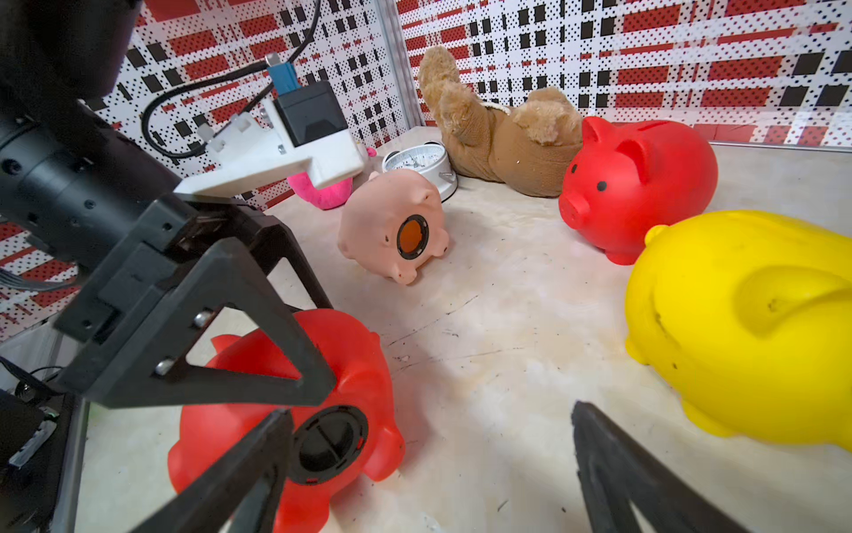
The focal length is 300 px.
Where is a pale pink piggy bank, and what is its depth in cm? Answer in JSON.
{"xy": [392, 234], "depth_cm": 28.3}
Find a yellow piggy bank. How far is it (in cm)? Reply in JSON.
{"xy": [738, 302], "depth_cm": 13.3}
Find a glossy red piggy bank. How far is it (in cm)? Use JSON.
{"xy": [643, 171], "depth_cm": 22.2}
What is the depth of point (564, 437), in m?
0.190
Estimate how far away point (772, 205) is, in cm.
29.3
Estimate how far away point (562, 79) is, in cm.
54.5
